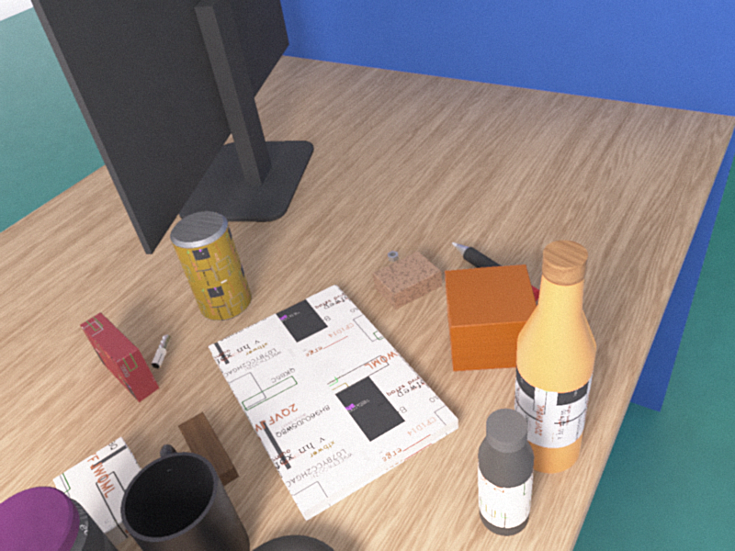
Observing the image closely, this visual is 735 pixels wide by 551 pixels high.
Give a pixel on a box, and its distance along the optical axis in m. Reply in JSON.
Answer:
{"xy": [120, 356], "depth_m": 0.657}

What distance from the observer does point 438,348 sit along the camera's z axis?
0.700 metres

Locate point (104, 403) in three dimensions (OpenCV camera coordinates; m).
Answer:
(-0.289, 0.141, 0.700)

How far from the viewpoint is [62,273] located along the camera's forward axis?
2.927ft

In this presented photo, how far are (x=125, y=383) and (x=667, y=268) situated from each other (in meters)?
0.630

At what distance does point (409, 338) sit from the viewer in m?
0.716

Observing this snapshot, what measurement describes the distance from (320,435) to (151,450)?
0.178 m

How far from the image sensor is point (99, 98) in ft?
2.066

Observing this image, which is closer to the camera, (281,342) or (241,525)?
(241,525)

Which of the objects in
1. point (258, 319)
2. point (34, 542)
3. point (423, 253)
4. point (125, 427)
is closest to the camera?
point (34, 542)

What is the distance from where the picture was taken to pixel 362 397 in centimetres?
64.3

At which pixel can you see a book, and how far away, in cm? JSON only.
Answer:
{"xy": [329, 398], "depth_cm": 64.7}

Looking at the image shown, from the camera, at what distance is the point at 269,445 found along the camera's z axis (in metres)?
0.613

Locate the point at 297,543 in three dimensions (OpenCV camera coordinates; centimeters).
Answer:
(-5.8, 22.1, 52.6)

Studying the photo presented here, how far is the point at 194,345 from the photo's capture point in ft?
2.462

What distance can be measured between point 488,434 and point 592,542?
955 millimetres

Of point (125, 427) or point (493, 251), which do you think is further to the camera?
point (493, 251)

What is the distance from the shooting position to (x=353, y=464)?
0.586m

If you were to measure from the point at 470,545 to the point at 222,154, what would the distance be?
76.4cm
